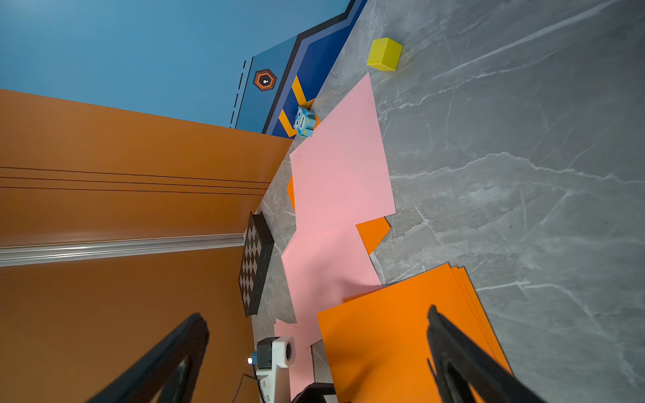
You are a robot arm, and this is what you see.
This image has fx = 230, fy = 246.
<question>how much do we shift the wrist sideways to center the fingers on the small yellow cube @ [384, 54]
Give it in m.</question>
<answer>0.086 meters to the right</answer>
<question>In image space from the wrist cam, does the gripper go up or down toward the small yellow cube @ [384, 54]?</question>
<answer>up</answer>
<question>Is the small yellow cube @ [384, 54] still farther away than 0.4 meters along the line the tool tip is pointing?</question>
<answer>no</answer>
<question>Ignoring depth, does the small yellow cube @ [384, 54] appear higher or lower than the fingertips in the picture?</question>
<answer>higher</answer>
